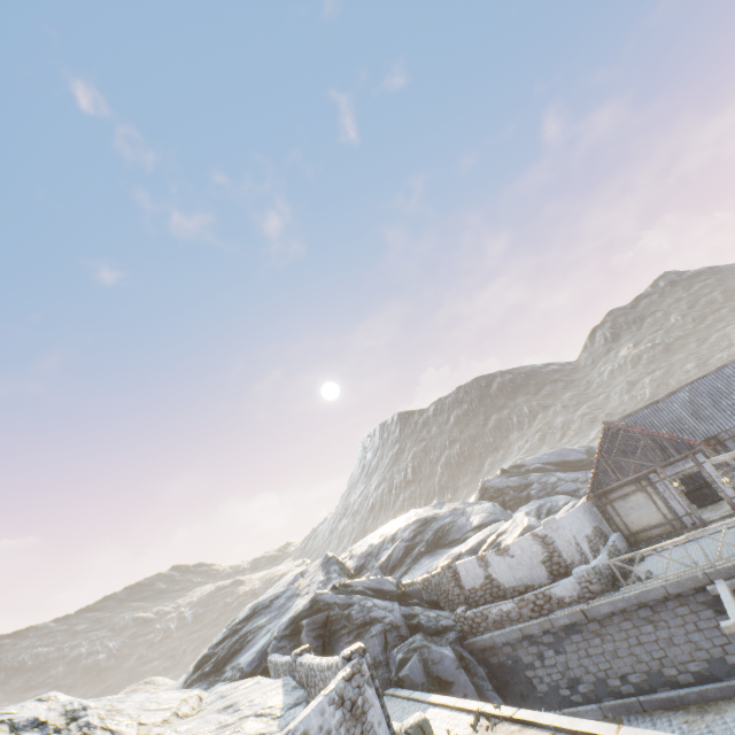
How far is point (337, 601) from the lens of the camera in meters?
19.2

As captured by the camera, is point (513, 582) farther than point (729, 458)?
Yes

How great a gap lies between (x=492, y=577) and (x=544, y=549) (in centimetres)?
310

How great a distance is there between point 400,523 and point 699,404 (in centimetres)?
2431

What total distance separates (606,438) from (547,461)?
2162 cm

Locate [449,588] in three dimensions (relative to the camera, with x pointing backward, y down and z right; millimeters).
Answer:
(-19438, 11693, 4343)

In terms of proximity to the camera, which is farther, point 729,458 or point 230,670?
point 230,670

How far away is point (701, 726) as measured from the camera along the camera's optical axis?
1143 centimetres

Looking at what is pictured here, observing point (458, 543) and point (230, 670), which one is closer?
point (230, 670)

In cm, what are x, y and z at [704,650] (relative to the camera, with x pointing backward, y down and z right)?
(-1259, 970, 1155)

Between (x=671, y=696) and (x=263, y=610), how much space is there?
22.1 m

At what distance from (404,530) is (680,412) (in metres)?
21.9

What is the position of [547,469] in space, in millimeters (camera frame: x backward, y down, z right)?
(-38625, 10682, 18890)

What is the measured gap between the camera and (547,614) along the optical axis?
15.9m

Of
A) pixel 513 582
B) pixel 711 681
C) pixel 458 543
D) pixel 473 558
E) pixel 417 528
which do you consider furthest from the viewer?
pixel 417 528

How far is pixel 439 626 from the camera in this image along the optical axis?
58.9ft

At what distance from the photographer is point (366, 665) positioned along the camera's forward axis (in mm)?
9742

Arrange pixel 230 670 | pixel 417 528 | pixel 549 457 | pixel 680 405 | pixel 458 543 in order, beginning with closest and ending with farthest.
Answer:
pixel 230 670, pixel 680 405, pixel 458 543, pixel 417 528, pixel 549 457

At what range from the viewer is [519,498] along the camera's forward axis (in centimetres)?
3644

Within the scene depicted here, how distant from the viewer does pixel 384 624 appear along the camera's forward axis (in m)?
17.7

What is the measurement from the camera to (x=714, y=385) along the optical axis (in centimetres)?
2239

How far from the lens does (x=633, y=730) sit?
7.38 metres

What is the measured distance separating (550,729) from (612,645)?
772 centimetres
